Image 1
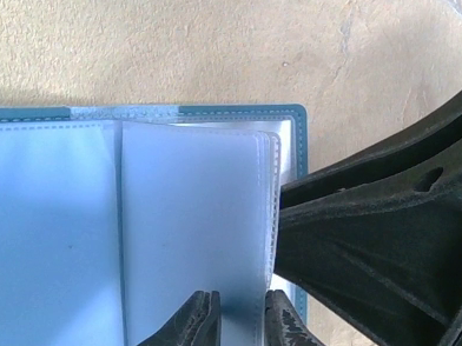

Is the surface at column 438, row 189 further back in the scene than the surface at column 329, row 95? no
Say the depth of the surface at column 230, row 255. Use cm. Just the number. 14.3
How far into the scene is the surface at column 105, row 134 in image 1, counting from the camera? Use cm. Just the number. 15.9
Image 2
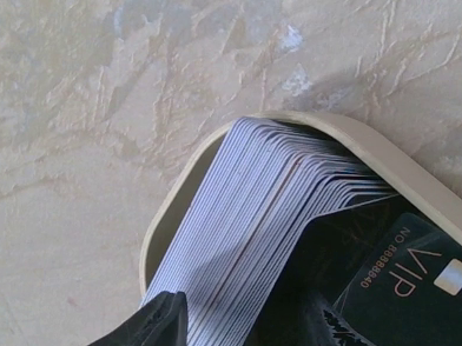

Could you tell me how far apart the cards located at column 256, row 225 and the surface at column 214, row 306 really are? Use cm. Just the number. 2.7
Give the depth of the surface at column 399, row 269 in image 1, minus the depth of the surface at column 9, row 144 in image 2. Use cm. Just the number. -12.2
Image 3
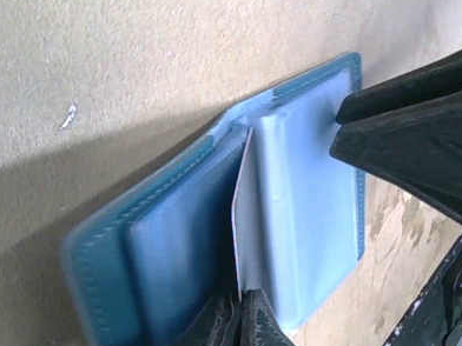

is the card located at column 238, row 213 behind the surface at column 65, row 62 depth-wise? yes
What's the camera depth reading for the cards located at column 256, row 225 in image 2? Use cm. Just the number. 13.3
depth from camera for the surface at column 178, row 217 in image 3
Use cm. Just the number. 14.4
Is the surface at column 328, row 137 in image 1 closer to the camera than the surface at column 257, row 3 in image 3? no
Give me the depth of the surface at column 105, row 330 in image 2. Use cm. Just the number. 25.6
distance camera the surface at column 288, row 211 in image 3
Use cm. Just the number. 18.4
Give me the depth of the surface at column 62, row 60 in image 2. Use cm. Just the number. 24.5
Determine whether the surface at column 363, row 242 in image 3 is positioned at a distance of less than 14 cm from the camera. no
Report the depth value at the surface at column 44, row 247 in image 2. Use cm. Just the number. 27.0
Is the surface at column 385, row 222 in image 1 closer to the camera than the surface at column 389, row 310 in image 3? yes
